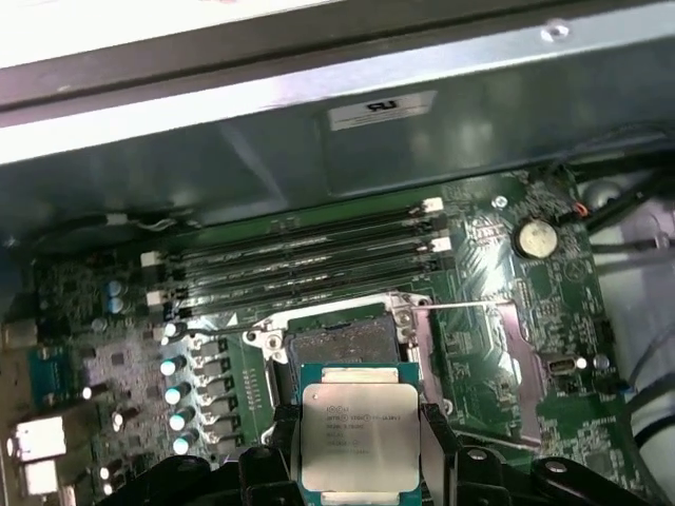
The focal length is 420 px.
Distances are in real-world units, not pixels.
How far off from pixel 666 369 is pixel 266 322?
22.6cm

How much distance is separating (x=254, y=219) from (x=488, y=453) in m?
0.165

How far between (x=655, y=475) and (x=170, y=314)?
0.911ft

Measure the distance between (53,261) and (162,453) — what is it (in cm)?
12.2

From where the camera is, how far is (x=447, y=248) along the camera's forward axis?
21.0 cm

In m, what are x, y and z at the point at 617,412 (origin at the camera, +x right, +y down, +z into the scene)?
(0.150, 0.083, 0.220)

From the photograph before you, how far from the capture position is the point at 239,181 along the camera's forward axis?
0.166 metres

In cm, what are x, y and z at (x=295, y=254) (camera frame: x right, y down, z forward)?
(-2.1, -0.1, 22.6)

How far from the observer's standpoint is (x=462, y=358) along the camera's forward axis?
8.78 inches

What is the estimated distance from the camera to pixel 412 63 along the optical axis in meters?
0.080

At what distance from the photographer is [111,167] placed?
0.126 m

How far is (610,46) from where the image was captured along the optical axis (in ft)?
0.266

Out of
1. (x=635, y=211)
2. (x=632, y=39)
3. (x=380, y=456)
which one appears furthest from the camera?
(x=635, y=211)

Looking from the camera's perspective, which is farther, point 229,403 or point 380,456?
point 229,403

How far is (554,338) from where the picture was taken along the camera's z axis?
223 mm

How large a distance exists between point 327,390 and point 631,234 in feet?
0.679

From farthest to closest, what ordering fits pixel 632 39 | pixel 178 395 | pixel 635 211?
pixel 635 211, pixel 178 395, pixel 632 39

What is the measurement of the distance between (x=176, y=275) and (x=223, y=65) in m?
0.161

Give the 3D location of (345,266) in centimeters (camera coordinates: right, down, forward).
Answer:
(0.5, 0.5, 22.6)

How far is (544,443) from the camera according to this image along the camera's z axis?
22.0 centimetres

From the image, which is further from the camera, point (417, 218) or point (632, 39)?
point (417, 218)

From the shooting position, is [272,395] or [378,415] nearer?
[378,415]

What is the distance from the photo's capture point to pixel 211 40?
80 mm
